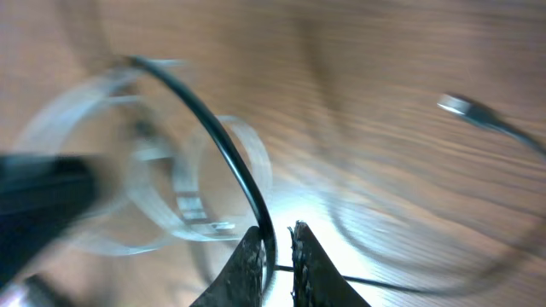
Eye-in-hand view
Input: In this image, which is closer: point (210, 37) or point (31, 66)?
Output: point (210, 37)
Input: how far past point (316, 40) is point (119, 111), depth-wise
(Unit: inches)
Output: 5.4
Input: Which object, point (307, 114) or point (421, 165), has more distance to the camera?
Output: point (307, 114)
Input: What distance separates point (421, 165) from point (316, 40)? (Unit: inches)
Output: 6.6
